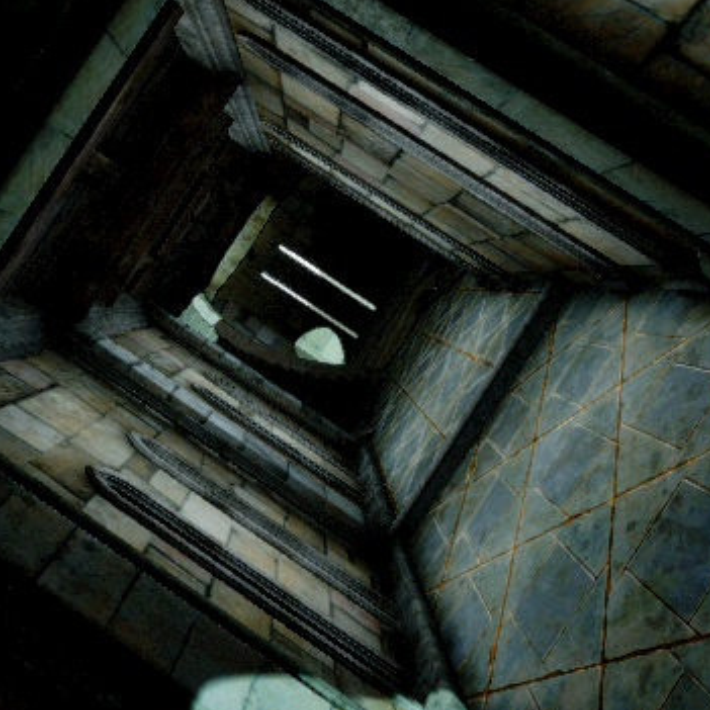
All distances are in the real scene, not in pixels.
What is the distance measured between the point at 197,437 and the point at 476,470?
256 cm

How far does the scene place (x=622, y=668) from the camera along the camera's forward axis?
132 inches

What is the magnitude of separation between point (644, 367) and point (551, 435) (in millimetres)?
935

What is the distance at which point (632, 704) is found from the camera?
10.5 ft

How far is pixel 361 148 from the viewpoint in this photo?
6232 mm

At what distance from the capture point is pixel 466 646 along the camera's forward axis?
4.66 metres

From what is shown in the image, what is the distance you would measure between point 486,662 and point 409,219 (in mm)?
5104

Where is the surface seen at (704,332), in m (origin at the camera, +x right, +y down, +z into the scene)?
(2.07, -0.17, 4.17)

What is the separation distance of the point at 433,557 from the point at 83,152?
4364mm

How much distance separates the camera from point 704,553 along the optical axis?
3270 millimetres

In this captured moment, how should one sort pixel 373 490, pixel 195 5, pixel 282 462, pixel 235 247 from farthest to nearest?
pixel 235 247 → pixel 373 490 → pixel 282 462 → pixel 195 5

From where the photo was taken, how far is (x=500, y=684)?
4.10m

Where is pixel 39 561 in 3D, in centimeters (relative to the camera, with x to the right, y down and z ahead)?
(-146, 93, 301)

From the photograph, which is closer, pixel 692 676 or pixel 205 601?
pixel 692 676

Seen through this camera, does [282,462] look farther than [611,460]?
Yes

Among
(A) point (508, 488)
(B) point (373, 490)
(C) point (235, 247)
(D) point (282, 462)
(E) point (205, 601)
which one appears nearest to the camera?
(E) point (205, 601)

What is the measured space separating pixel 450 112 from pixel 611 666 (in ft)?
9.88

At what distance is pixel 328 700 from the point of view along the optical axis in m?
3.60

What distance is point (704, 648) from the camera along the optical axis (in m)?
3.01

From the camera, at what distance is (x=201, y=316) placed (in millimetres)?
14782

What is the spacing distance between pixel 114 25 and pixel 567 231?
141 inches

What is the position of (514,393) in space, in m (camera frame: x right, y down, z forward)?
(1.43, 0.30, 6.32)

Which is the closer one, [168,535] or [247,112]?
[168,535]
